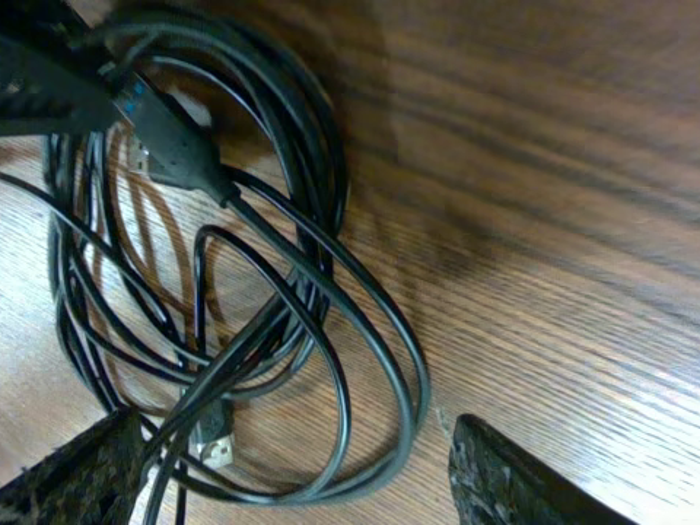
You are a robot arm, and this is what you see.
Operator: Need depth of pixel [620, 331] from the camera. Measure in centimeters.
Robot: 11.5
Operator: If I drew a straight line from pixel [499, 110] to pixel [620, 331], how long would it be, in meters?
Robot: 0.058
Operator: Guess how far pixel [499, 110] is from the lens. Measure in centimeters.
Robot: 11.0
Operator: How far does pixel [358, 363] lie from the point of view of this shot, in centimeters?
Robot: 14.4
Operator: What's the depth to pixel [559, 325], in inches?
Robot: 4.7
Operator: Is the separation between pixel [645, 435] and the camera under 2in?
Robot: no
